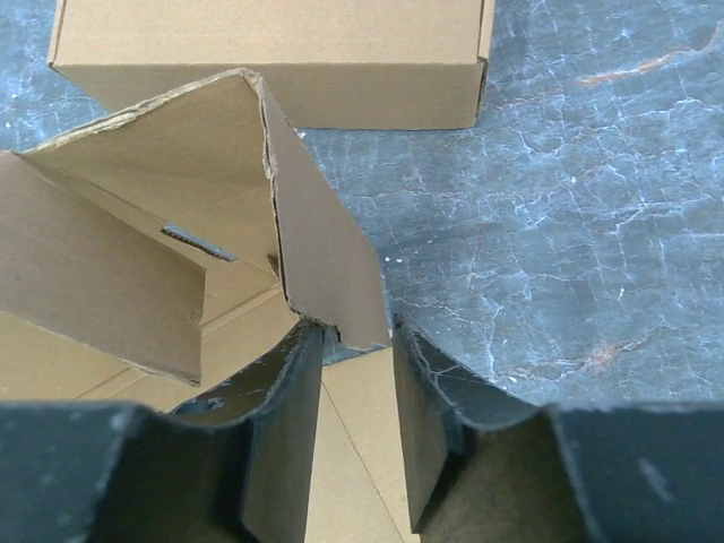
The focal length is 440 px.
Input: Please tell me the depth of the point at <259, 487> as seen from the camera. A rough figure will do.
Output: 6 cm or so.
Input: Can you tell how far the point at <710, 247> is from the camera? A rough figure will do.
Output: 25 cm, roughly.
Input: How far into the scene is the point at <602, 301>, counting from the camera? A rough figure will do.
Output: Depth: 25 cm.
